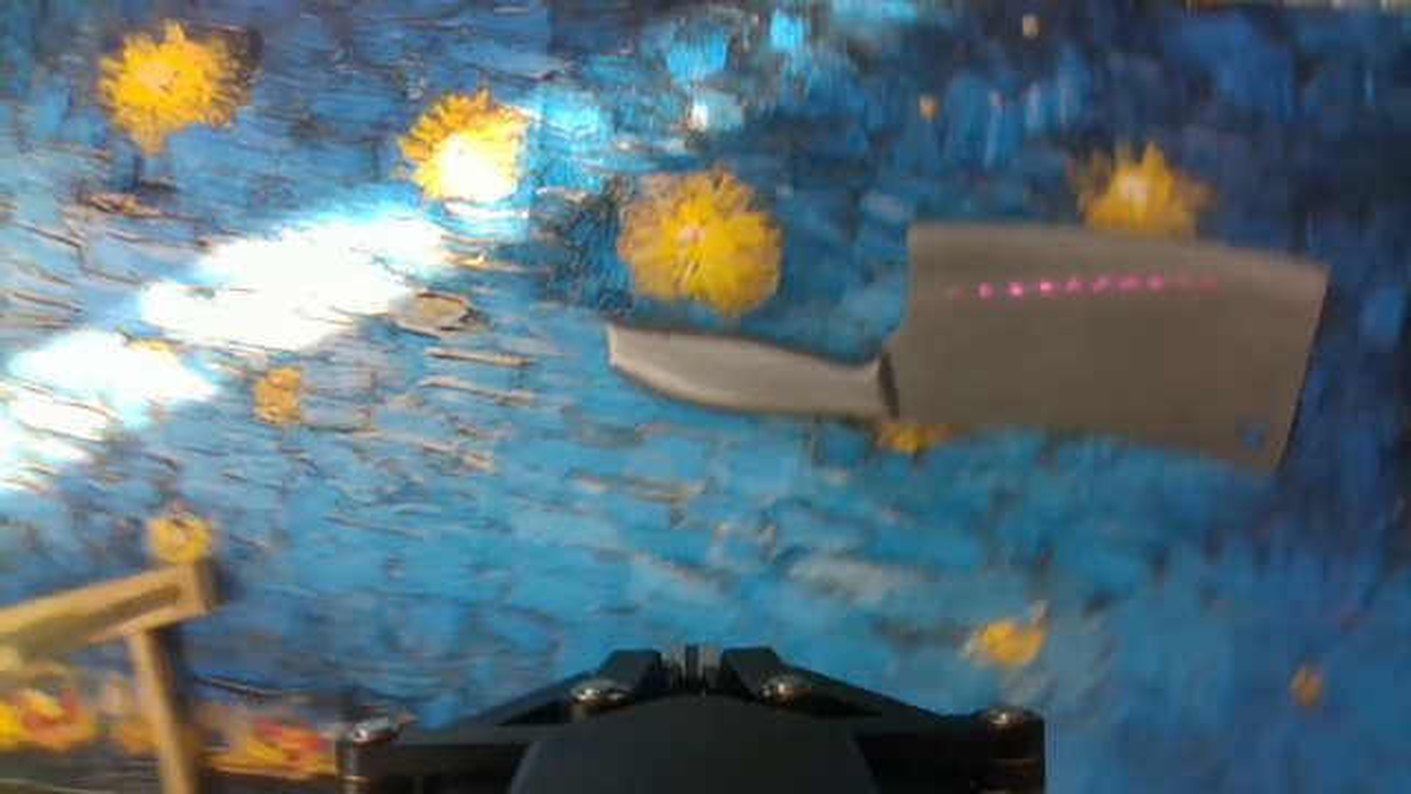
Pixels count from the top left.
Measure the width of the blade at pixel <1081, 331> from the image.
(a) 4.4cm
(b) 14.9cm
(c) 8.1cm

c

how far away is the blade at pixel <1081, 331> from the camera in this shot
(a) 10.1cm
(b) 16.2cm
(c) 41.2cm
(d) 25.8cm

c

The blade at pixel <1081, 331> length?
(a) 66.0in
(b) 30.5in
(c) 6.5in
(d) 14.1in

c

